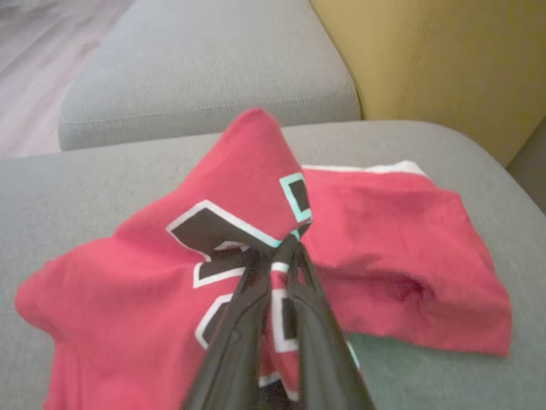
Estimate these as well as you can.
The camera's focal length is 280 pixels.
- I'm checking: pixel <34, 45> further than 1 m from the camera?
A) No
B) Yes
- B)
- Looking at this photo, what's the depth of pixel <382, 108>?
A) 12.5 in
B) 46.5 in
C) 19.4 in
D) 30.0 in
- C)
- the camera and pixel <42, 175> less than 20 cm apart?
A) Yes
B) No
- B)
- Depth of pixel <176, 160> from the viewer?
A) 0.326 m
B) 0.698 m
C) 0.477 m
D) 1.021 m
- A)
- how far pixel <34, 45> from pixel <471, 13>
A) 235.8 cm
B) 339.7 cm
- A)
